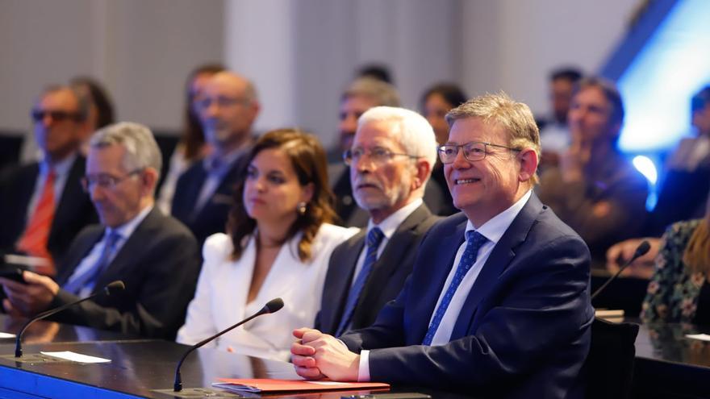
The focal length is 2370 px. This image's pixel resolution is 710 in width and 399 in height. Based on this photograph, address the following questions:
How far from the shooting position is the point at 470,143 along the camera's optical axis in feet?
21.5

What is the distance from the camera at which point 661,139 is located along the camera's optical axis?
679 inches

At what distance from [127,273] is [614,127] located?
9.69 ft

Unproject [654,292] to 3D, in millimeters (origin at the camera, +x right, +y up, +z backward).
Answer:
(1120, -347, -8875)

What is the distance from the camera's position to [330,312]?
8.50 metres

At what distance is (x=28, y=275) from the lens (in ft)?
30.6

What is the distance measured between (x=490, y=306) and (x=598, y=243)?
509 centimetres

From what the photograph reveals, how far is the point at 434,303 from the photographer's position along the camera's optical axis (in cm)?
674

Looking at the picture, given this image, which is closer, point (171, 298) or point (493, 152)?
point (493, 152)

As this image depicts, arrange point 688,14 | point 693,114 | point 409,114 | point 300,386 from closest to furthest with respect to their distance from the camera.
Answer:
point 300,386, point 409,114, point 693,114, point 688,14

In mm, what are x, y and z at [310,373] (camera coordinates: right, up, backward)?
(-116, -453, -6176)

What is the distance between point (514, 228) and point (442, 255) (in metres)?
0.53

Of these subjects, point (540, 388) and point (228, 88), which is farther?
point (228, 88)

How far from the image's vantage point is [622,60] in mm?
17953

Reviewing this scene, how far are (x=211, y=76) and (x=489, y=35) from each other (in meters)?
5.75

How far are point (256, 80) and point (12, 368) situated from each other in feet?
41.3

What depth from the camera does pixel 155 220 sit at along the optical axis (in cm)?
1012

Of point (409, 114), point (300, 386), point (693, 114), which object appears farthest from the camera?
point (693, 114)

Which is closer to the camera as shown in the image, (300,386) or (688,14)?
(300,386)

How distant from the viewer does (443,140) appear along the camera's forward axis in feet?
41.7

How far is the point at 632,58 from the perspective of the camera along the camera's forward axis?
17.8m

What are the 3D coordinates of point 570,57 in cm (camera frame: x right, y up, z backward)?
(173, 114, -1903)

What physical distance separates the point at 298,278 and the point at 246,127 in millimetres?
4838
